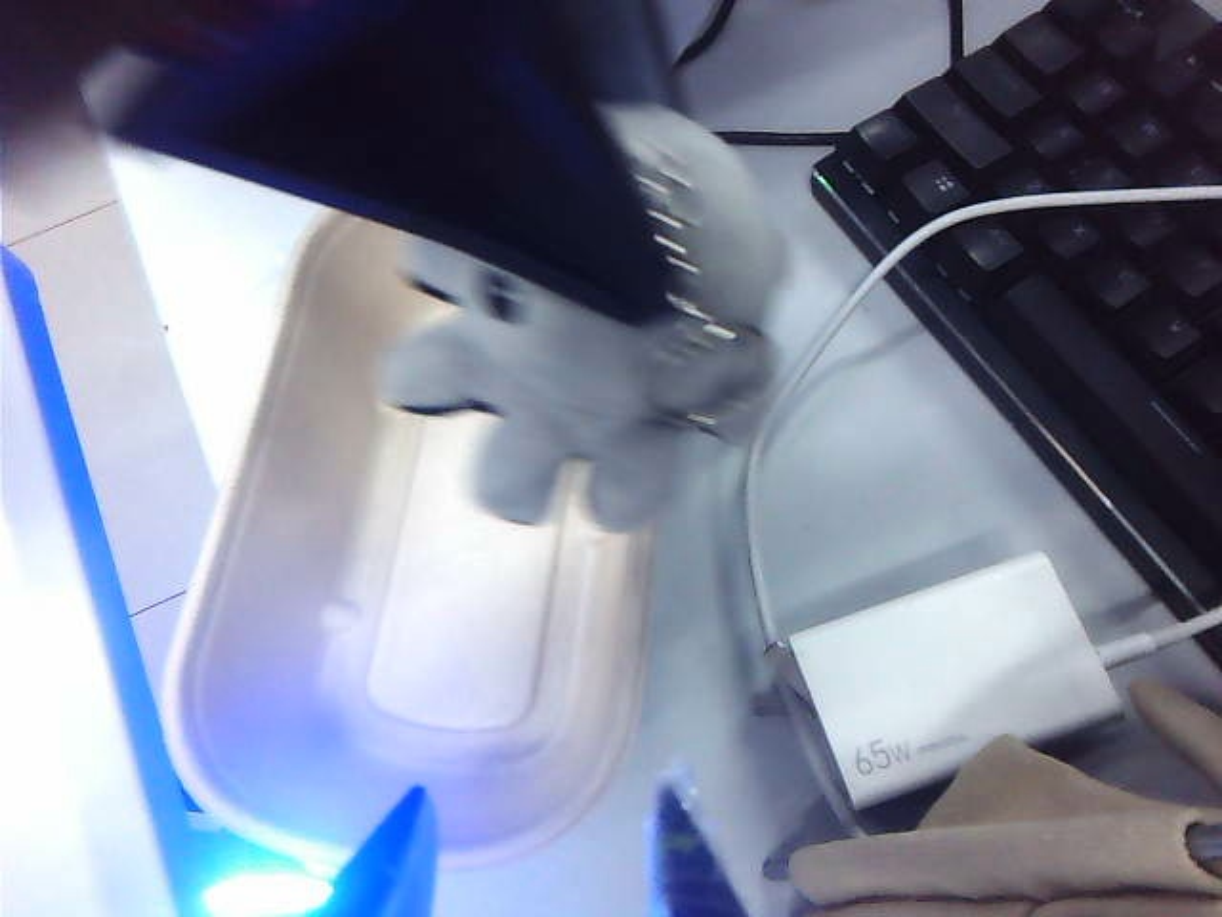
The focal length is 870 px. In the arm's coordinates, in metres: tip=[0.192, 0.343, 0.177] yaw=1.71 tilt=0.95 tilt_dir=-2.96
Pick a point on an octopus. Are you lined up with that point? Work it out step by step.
Octopus: pixel (573, 365)
Going straight down, the gripper lands at: (623, 813)
Offset right in the picture ≈ -0.002 m
Offset up in the picture ≈ 0.070 m
Picture right, in the arm's axes = (cos(yaw), sin(yaw)) = (cos(1.71), sin(1.71)) = (-0.139, 0.990)
Picture up, in the arm's axes = (-sin(yaw), cos(yaw)) = (-0.990, -0.139)
Move = offset right * picture right + offset up * picture up = -0.002 * (-0.139, 0.990) + 0.070 * (-0.990, -0.139) = (-0.069, -0.012) m
New position = tip + move = (0.192, 0.343) + (-0.069, -0.012) = (0.123, 0.331) m
Length of the move = sqrt((-0.069)^2 + (-0.012)^2) = 0.070 m
Lined up (within 0.02 m)? 0.070 >= 0.02, so no
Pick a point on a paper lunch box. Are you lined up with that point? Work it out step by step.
Paper lunch box: pixel (216, 631)
Going straight down, the gripper lands at: (623, 813)
Offset right in the picture ≈ -0.100 m
Offset up in the picture ≈ 0.039 m
Picture right, in the arm's axes = (cos(yaw), sin(yaw)) = (cos(1.71), sin(1.71)) = (-0.139, 0.990)
Picture up, in the arm's axes = (-sin(yaw), cos(yaw)) = (-0.990, -0.139)
Move = offset right * picture right + offset up * picture up = -0.100 * (-0.139, 0.990) + 0.039 * (-0.990, -0.139) = (-0.025, -0.104) m
New position = tip + move = (0.192, 0.343) + (-0.025, -0.104) = (0.167, 0.239) m
Length of the move = sqrt((-0.025)^2 + (-0.104)^2) = 0.107 m
Lined up (within 0.02 m)? 0.107 >= 0.02, so no
